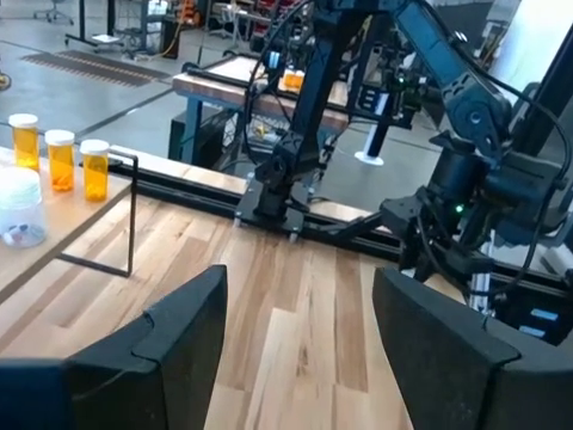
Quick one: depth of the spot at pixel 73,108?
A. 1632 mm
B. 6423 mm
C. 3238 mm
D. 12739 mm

C

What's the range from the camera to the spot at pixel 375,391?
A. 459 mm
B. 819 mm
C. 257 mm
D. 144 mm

A

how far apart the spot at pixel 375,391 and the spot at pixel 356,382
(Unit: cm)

2.4 cm

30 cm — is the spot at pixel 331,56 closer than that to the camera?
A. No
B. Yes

A

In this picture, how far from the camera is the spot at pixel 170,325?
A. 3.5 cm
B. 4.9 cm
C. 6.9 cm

C

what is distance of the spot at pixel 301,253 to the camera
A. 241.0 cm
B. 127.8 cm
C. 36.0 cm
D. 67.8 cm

D

